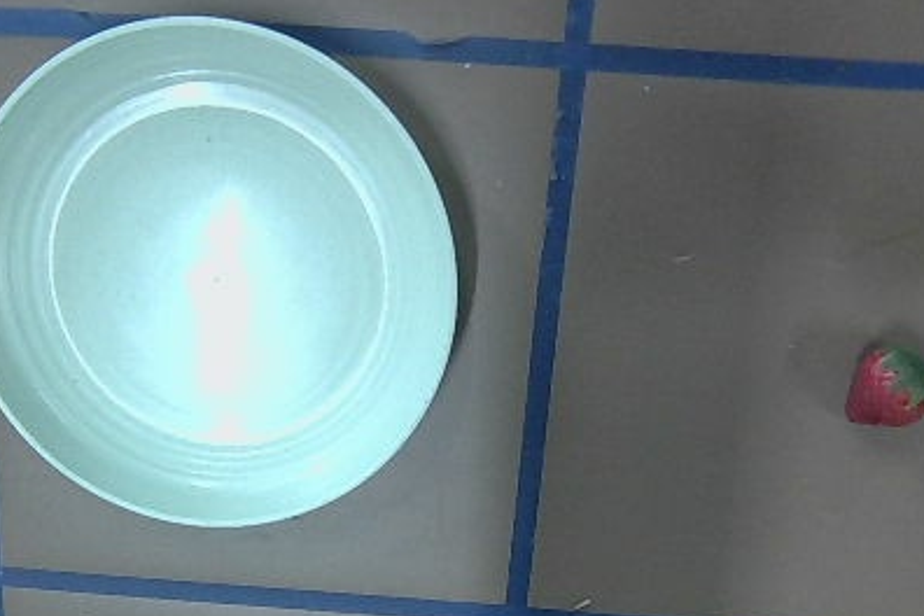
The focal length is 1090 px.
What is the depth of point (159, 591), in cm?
48.9
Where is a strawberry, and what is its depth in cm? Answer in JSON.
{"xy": [897, 388], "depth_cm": 41.4}
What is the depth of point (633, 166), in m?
0.420
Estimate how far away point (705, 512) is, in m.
0.465
